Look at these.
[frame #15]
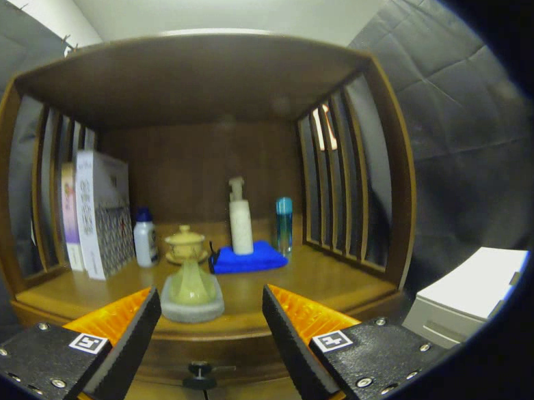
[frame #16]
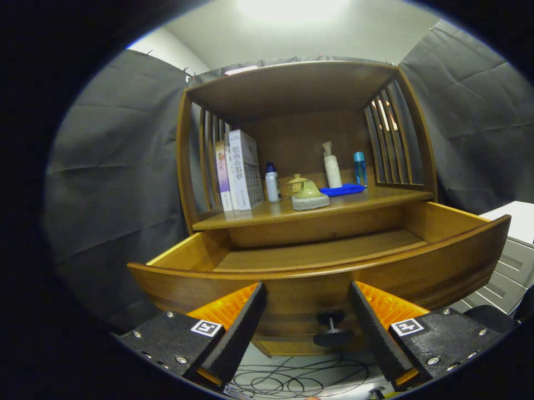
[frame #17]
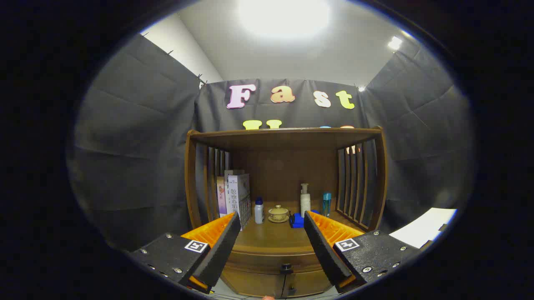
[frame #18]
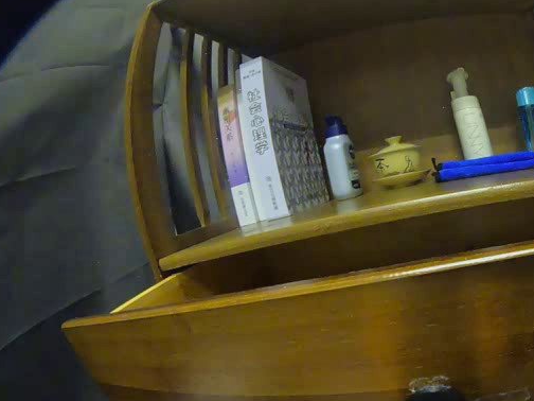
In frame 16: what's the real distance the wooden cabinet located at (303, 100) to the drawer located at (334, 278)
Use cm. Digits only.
57.7
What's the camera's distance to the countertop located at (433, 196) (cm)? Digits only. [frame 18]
24.5
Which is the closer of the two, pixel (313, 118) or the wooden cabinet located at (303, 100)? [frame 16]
wooden cabinet located at (303, 100)
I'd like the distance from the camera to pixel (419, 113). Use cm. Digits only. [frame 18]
53.4
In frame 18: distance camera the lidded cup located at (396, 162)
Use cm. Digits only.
44.5
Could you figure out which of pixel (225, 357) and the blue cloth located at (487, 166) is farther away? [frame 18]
blue cloth located at (487, 166)
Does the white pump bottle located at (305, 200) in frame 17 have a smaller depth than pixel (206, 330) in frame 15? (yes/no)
No.
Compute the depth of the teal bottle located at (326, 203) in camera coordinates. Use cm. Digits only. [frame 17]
50.8
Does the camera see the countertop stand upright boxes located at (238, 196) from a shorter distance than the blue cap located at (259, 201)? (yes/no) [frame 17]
Yes.
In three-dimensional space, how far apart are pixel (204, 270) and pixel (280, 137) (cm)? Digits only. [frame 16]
55.7
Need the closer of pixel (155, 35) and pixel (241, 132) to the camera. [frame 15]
pixel (155, 35)
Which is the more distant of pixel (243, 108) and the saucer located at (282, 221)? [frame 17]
pixel (243, 108)
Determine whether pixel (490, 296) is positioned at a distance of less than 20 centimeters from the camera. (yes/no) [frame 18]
Yes.
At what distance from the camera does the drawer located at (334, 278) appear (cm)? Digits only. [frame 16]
12.9
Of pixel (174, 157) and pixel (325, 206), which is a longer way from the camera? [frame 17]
pixel (174, 157)
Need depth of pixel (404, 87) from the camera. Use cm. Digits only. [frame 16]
24.9
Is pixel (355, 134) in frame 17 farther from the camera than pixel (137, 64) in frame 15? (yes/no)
Yes.
